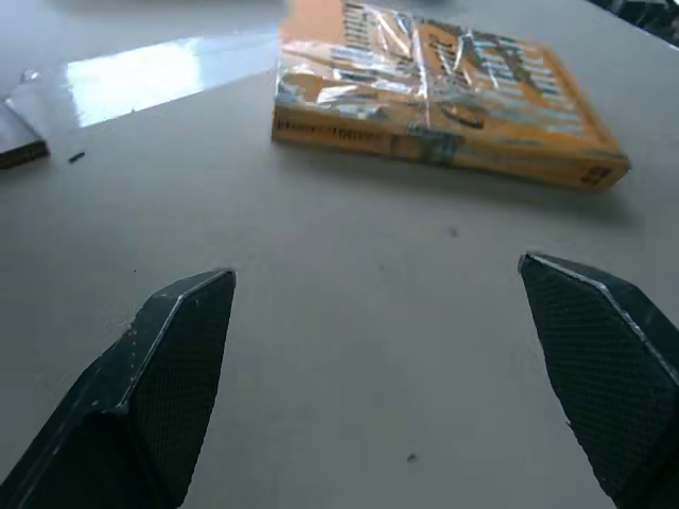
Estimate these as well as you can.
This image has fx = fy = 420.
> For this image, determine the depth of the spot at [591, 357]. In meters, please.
0.074
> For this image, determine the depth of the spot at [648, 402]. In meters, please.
0.060
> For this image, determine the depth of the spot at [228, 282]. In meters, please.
0.095
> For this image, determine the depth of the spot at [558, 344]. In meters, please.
0.086
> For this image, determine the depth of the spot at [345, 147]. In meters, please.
0.243
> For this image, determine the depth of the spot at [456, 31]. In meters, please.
0.358
